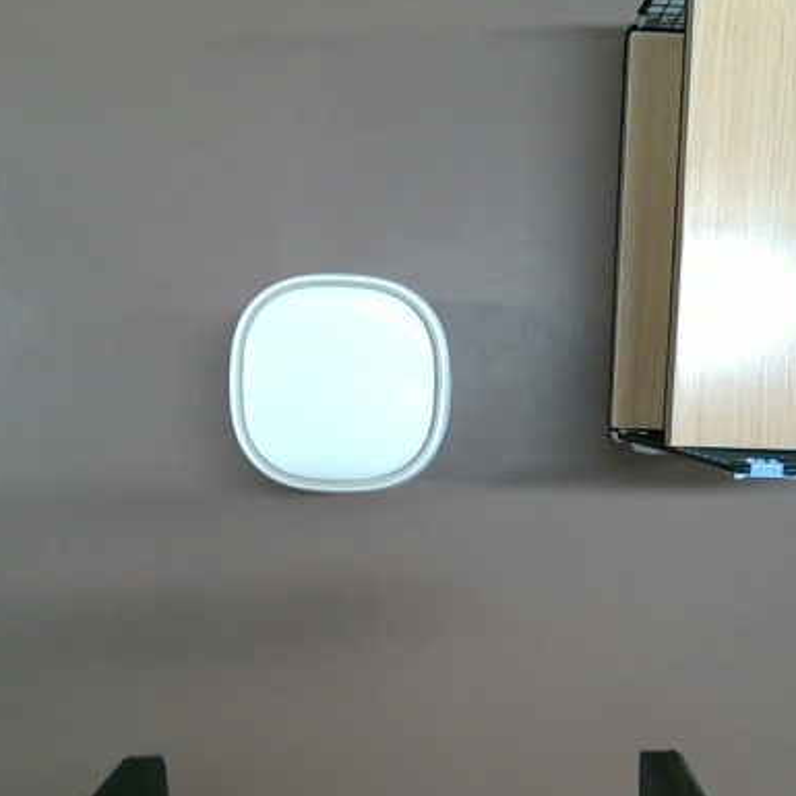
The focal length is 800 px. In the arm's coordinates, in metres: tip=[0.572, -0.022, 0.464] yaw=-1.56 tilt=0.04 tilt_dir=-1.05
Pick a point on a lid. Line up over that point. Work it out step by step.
Lid: at (340, 356)
Where the gripper would land: (433, 475)
Offset right in the picture ≈ -0.052 m
Offset up in the picture ≈ 0.088 m
Picture right, in the arm's axes = (cos(yaw), sin(yaw)) = (cos(-1.56), sin(-1.56)) = (0.011, -1.000)
Picture up, in the arm's axes = (-sin(yaw), cos(yaw)) = (1.000, 0.011)
Move = offset right × picture right + offset up × picture up = -0.052 × (0.011, -1.000) + 0.088 × (1.000, 0.011) = (0.087, 0.053) m
Target = tip + move = (0.572, -0.022) + (0.087, 0.053) = (0.659, 0.031) m
Distance to move = √(0.087² + 0.053²) = 0.102 m
Lined up before moving (within 0.02 m)? 0.102 ≥ 0.02, so no
